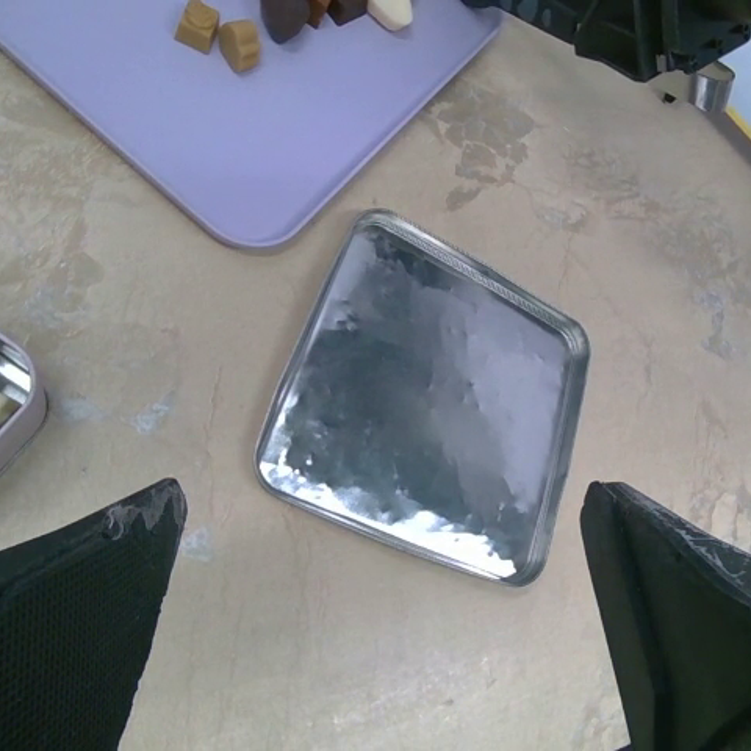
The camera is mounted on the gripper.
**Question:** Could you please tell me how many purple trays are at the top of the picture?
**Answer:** Just one.

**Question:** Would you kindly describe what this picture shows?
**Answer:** A shiny silver square lies on a worn beige surface between two dark gripper fingers, with part of a purple tray holding small brown, tan and white pieces above it.

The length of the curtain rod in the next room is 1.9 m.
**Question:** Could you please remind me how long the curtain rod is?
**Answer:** The curtain rod is 1.9 m long.

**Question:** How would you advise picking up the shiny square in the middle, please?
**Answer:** Grip it gently by its edges.

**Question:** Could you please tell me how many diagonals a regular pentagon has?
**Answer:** A regular pentagon has five diagonals.

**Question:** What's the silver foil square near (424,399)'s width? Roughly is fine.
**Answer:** About 191mm

